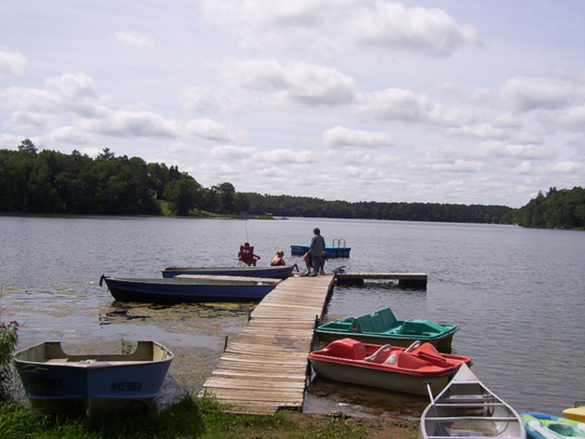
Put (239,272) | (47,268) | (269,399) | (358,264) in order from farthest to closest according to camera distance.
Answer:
(358,264)
(47,268)
(239,272)
(269,399)

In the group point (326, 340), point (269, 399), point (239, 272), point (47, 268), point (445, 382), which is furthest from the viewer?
point (47, 268)

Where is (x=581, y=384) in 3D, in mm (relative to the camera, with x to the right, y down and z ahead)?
(6554, 3751, 11921)

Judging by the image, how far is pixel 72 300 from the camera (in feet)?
63.6

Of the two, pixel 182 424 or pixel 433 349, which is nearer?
pixel 182 424

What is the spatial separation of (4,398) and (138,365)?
1768 millimetres

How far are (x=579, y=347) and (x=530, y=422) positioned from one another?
32.3 ft

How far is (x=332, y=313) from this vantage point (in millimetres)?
19143

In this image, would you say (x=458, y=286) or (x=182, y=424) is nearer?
(x=182, y=424)

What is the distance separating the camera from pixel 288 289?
18.4 m

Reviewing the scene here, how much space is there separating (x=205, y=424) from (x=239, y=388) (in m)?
1.59

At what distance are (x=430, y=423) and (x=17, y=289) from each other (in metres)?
19.0

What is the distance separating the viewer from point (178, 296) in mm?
19239

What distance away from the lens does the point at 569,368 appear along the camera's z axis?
43.3 feet

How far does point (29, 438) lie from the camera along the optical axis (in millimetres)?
6163

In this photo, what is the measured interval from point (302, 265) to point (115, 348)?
25.3 metres

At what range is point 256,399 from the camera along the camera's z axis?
827 cm

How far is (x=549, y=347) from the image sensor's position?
15.3 m

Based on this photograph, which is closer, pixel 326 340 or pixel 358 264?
pixel 326 340

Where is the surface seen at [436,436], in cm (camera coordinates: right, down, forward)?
(183, 276, 666)

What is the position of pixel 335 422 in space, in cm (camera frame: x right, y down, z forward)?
(65, 305, 788)

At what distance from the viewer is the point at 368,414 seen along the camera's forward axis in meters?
9.22

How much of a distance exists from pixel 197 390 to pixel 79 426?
307 cm
